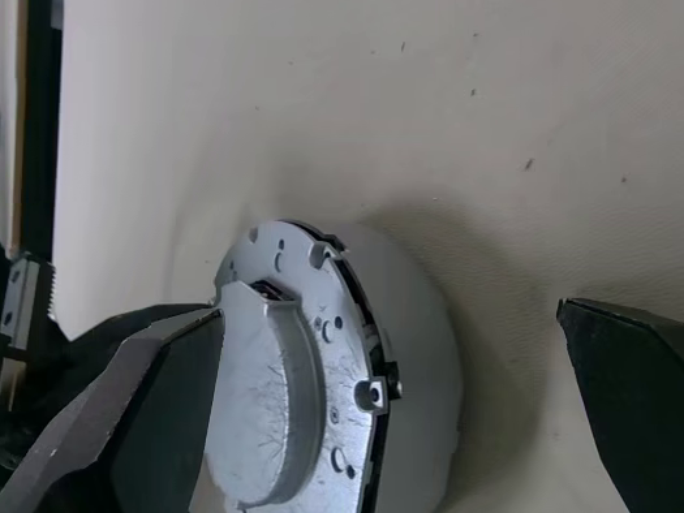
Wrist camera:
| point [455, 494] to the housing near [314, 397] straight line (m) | 0.04 |
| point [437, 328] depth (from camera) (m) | 0.12 |
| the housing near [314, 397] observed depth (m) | 0.12 |
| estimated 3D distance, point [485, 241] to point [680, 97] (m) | 0.05 |
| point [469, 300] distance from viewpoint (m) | 0.12 |
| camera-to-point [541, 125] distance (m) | 0.11 |
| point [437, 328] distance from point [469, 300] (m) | 0.01 |
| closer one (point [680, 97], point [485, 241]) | point [680, 97] |
